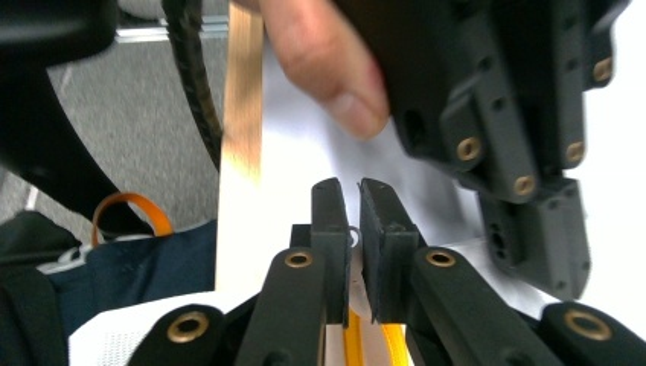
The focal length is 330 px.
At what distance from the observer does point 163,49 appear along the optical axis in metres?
1.02

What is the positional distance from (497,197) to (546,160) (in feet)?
0.06

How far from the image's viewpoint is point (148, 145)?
88.7 cm

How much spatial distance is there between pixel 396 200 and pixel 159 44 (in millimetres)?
1166

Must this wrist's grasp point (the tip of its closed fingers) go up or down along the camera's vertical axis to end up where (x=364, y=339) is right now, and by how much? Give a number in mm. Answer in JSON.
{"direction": "down", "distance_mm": 37}

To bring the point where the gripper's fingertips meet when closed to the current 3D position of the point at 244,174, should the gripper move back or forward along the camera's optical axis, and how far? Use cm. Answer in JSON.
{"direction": "forward", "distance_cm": 4.2}

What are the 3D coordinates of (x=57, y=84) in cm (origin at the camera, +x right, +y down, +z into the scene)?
(-78.2, -28.9, 96.8)

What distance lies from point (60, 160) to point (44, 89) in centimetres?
7.8

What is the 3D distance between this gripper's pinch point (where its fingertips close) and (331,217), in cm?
3.5

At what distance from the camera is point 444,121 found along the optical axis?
0.07 m

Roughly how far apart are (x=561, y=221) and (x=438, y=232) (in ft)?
0.14

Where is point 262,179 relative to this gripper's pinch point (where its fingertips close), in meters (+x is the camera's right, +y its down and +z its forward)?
(-0.033, -0.008, 0.024)

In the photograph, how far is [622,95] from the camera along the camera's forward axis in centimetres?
14.9

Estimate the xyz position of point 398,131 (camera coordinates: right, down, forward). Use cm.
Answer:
(2.0, -1.4, 8.9)

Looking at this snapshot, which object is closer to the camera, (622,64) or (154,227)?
(622,64)

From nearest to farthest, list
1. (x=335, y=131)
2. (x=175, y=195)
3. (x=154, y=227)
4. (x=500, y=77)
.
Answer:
1. (x=500, y=77)
2. (x=335, y=131)
3. (x=154, y=227)
4. (x=175, y=195)

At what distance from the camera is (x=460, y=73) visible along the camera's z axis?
6.6 cm

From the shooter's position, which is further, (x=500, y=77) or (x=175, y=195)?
(x=175, y=195)

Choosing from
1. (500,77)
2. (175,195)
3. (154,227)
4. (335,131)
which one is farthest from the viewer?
(175,195)

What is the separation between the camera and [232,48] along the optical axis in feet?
0.62

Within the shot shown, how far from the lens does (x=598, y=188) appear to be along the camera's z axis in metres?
0.13

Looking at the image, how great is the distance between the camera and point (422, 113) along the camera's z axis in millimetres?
77

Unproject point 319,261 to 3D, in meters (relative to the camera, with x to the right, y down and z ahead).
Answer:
(-0.001, 0.015, 0.065)

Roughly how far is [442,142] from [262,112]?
92mm

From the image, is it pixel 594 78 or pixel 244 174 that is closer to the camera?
pixel 594 78

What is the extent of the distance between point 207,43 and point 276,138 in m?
1.04

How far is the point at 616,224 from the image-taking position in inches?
4.87
